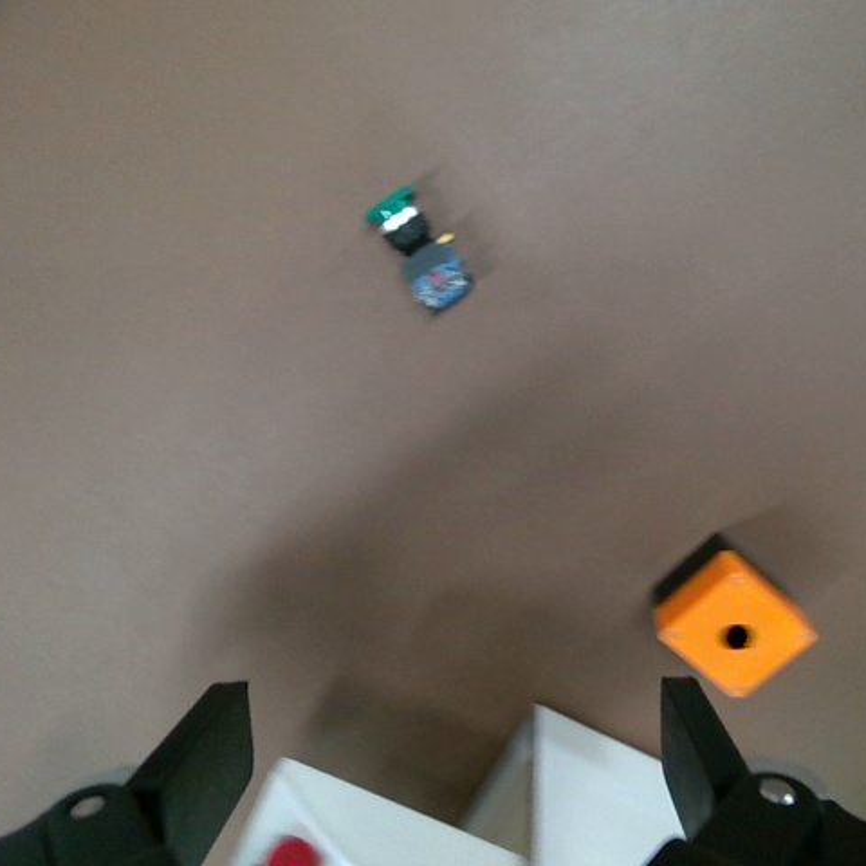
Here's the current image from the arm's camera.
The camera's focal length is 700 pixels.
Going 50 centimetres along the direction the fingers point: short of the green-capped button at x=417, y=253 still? no
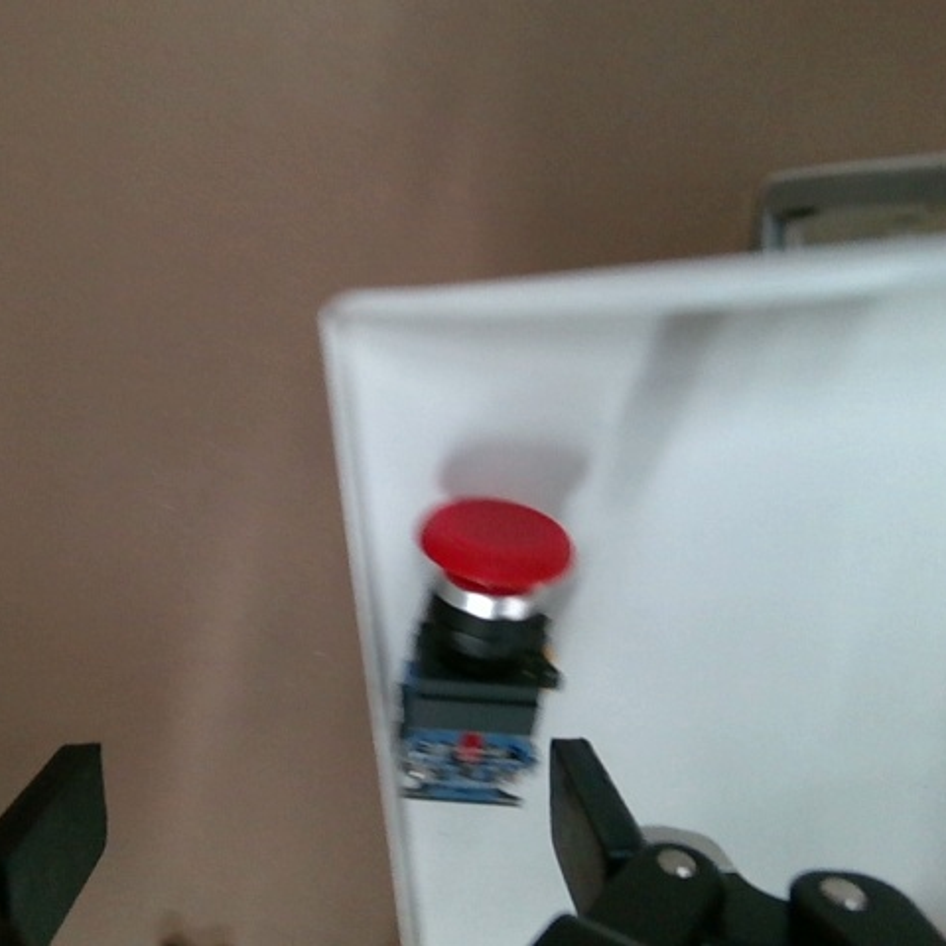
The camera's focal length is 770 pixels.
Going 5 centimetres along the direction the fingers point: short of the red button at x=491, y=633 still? yes
